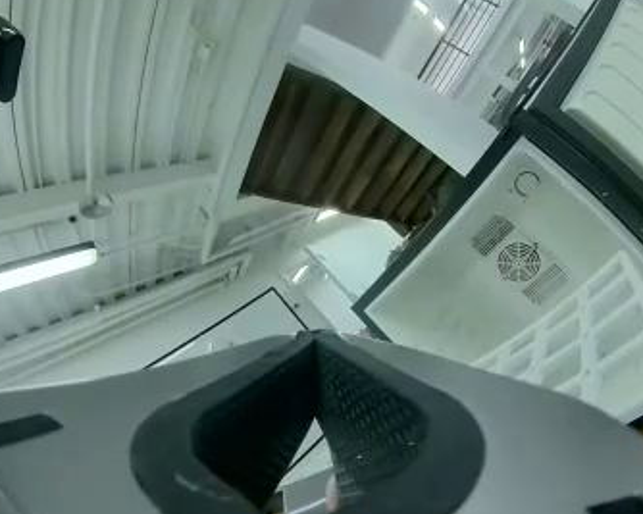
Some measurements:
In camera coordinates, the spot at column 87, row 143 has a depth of 1.1 meters.
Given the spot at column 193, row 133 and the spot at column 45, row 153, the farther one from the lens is the spot at column 193, row 133.
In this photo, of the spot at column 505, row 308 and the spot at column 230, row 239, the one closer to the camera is the spot at column 505, row 308.
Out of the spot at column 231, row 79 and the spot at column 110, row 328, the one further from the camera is the spot at column 110, row 328.
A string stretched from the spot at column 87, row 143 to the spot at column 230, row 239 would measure 1.8 meters.
